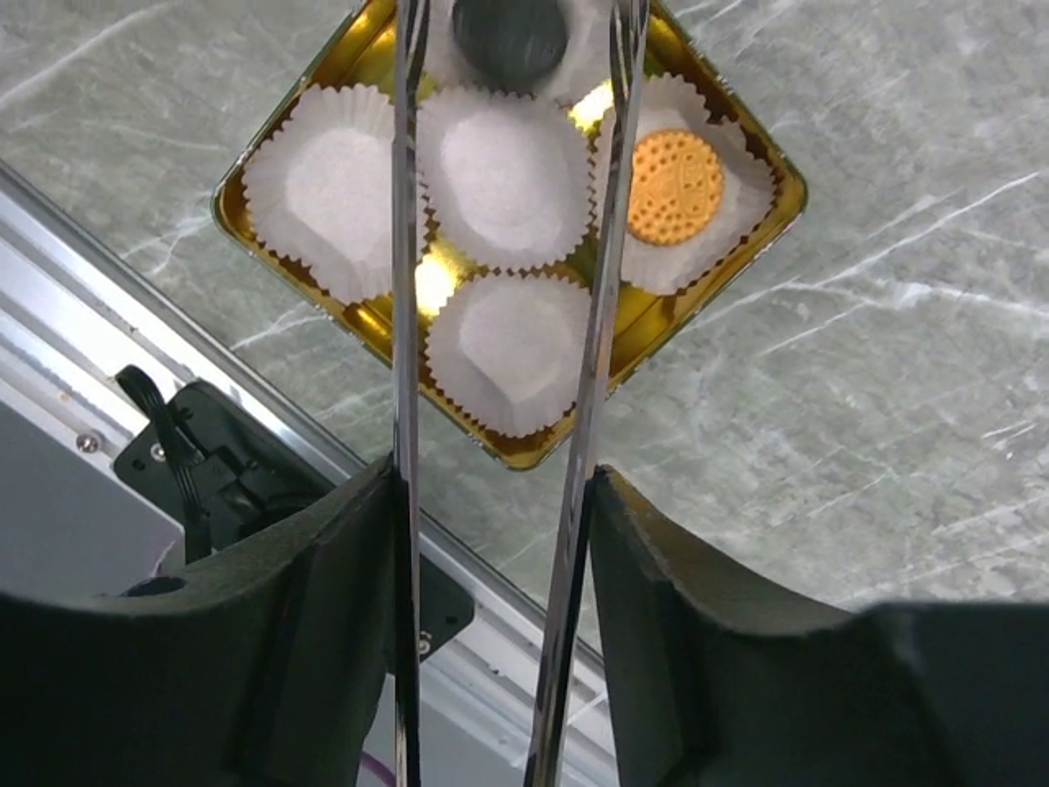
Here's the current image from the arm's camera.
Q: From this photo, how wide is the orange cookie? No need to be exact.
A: 4 cm
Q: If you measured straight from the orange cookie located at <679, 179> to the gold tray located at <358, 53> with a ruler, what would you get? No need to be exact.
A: 14 cm
